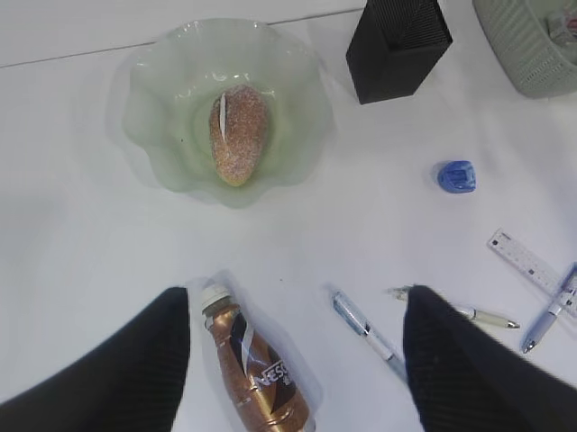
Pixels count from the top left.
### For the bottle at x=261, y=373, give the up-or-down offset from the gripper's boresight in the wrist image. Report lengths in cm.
21.3 cm down

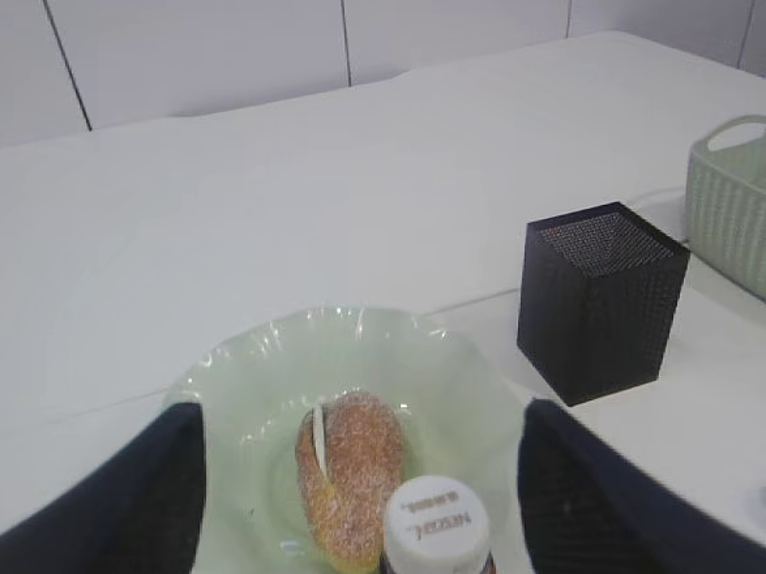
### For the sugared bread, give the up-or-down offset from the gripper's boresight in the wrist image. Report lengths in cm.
14.5 cm down

